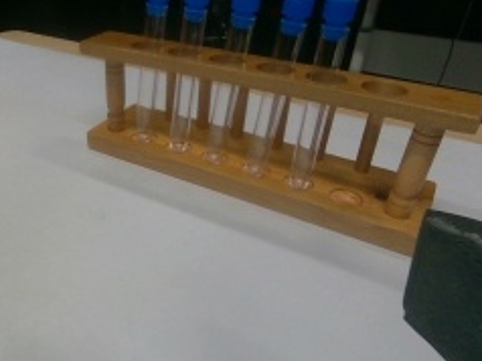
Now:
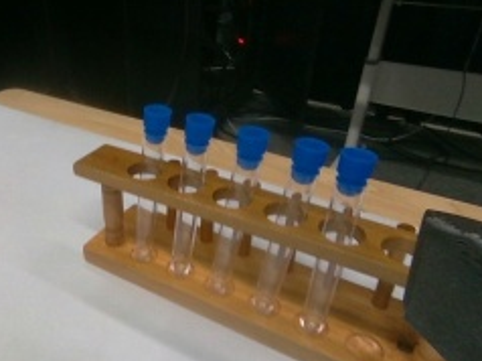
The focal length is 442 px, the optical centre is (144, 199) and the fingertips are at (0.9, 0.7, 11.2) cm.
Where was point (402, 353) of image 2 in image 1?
[378, 201]
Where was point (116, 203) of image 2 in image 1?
[119, 84]
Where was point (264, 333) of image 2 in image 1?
[255, 192]
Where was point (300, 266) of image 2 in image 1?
[286, 144]
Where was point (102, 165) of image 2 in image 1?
[106, 42]
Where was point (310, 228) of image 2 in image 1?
[299, 76]
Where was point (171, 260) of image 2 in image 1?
[169, 141]
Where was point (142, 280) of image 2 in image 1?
[143, 159]
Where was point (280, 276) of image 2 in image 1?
[267, 151]
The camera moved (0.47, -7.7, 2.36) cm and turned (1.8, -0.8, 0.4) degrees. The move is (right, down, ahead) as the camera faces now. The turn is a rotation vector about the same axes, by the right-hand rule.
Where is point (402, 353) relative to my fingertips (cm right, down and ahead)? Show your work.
Same point in image 1: (378, 201)
Lens distortion: small
Without the rotation = (378, 201) rotated by (-1.8, 0.8, -0.4) degrees = (386, 213)
Parallax in y = 213 - 353 = -140 px
Pixels from centre = 213 - 199 = 14 px
Depth = (focal length * move down - pixels from centre * move ahead) / parallax = (442 * (-7.7) - 14 * 2.36) / (-140) = (-3403.4 - 33.04) / (-140) = -3436.44 / (-140) = 24.5 cm
Right of the camera = (x - centre x) * depth / focal length = (402 - 144) * 24.5 / 442 = 14.3 cm
Down from the camera = (y - centre y) * depth / focal length = (353 - 199) * 24.5 / 442 = 8.5 cm
From the fingertips = (right, down, depth) - fingertips = (14.3, 8.5, 24.5) - (0.9, 0.7, 11.2) = (13.4, 7.8, 13.3) cm
Between the fingers? no
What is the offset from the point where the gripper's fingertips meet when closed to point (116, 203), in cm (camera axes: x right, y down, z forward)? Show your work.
Same point in image 1: (119, 84)
Lens distortion: small
Without the rotation = (119, 84) rotated by (-1.8, 0.8, -0.4) degrees = (125, 99)
Parallax in y = 99 - 203 = -104 px
Pixels from centre = 99 - 199 = -100 px
Depth = (focal length * move down - pixels from centre * move ahead) / parallax = (442 * (-7.7) - (-100) * 2.36) / (-104) = (-3403.4 - (-236)) / (-104) = -3167.4 / (-104) = 30.5 cm
Right of the camera = (x - centre x) * depth / focal length = (116 - 144) * 30.5 / 442 = -1.9 cm
Down from the camera = (y - centre y) * depth / focal length = (203 - 199) * 30.5 / 442 = 0.3 cm
From the fingertips = (right, down, depth) - fingertips = (-1.9, 0.3, 30.5) - (0.9, 0.7, 11.2) = (-2.8, -0.4, 19.3) cm
Between the fingers? no
